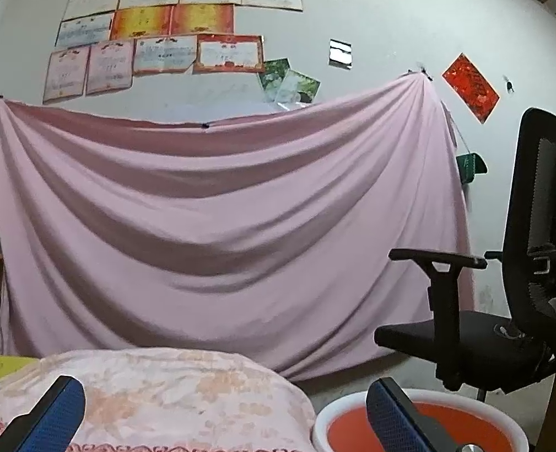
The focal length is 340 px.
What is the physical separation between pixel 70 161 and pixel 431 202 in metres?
1.401

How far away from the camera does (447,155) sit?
52.76 inches

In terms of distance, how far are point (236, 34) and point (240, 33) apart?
20mm

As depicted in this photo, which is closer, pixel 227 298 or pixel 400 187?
pixel 227 298

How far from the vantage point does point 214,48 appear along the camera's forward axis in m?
1.274

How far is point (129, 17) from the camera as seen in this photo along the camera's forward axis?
122.9 centimetres

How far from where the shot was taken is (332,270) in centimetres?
118.4

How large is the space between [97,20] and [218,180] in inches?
39.87

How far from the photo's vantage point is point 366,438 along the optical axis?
1.324 ft

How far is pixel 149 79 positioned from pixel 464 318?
1.396 m

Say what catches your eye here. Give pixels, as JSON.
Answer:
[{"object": "black office chair", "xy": [501, 310]}]

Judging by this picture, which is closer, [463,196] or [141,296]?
[141,296]

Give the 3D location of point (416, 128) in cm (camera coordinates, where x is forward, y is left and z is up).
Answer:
(134.0, -60.5, 43.0)

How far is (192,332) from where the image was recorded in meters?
1.035

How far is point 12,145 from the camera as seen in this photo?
3.194ft

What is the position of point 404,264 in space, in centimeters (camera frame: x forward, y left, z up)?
(123.3, -48.9, -13.1)

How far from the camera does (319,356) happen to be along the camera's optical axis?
44.22 inches

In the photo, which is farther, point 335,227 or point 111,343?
point 335,227
